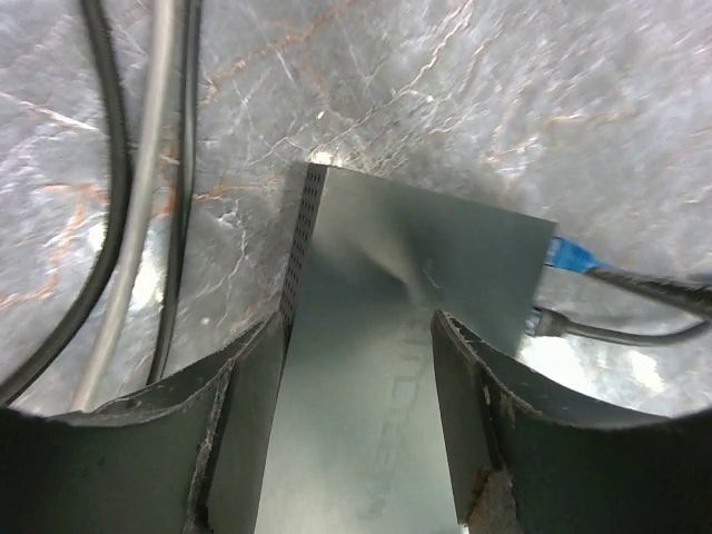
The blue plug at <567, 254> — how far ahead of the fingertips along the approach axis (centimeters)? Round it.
4
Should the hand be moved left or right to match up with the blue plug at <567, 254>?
right
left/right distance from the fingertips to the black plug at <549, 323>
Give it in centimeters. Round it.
9 to the right
